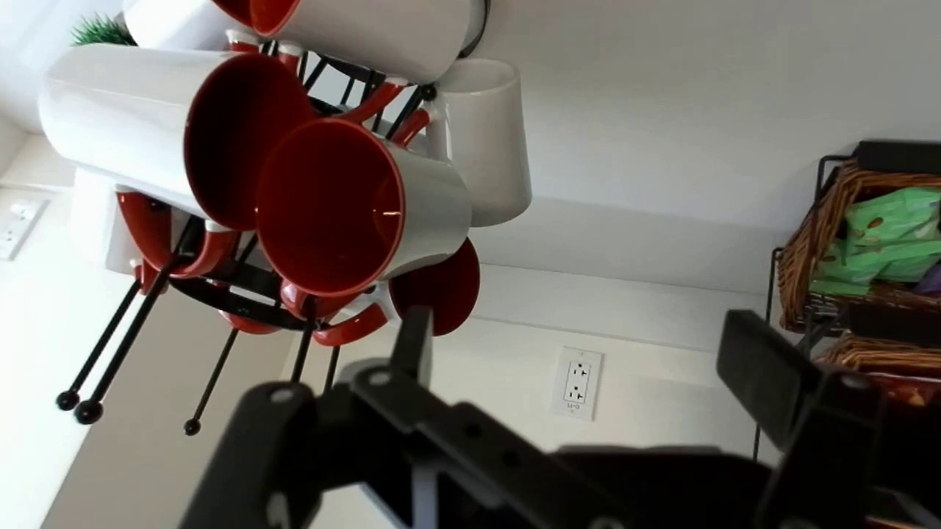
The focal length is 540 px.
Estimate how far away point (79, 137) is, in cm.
28.0
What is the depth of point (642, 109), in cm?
54.9
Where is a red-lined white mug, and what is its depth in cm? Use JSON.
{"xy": [364, 204], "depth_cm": 34.4}
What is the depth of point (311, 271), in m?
0.287
